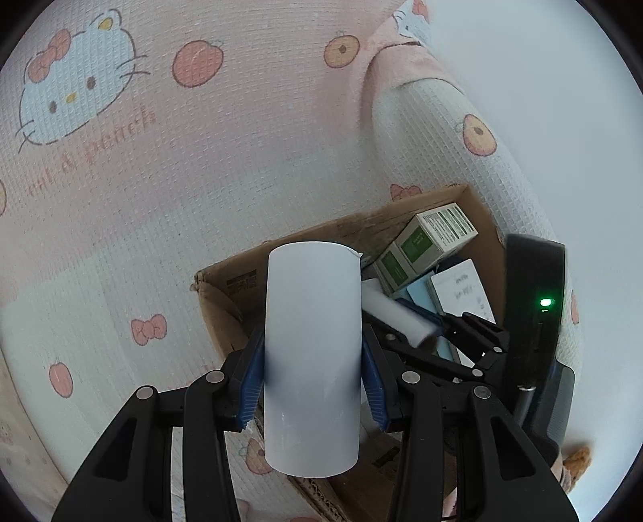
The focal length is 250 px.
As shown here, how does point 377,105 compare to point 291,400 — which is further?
point 377,105

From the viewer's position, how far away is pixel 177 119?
22.5 cm

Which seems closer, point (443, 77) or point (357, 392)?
point (357, 392)

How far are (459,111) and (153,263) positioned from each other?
1.403 feet

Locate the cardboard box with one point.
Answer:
(225, 317)

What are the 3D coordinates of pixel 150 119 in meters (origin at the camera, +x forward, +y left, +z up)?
(0.203, 0.198, 0.176)

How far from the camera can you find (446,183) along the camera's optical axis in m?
0.258

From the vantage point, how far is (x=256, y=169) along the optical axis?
1.104ft

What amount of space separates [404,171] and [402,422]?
315mm

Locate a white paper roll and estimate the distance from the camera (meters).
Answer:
(312, 353), 0.090 meters

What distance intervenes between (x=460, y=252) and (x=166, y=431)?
31.5 centimetres

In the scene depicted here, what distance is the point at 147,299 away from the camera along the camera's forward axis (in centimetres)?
25.9

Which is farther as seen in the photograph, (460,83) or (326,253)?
(460,83)

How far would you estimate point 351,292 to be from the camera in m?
0.103

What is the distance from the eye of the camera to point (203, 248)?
0.301 meters

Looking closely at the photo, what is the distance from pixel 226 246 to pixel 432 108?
1.038 feet

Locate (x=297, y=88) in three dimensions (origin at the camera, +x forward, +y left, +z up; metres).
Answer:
(0.278, 0.029, 0.250)

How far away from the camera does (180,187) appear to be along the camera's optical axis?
0.286 metres

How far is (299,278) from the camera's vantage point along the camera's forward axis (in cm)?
9.8
